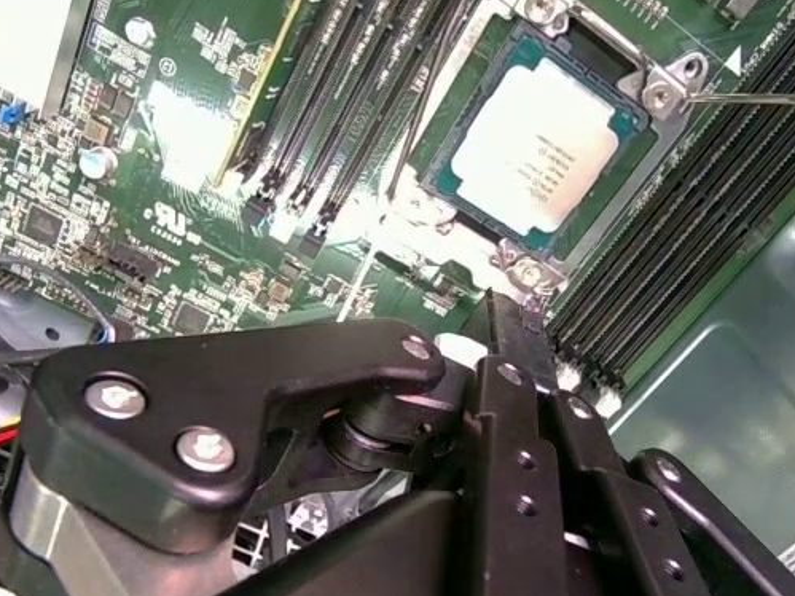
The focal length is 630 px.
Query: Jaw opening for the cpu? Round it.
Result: 4 centimeters
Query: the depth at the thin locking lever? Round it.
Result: 20 centimeters
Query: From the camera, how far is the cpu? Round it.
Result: 20 centimeters
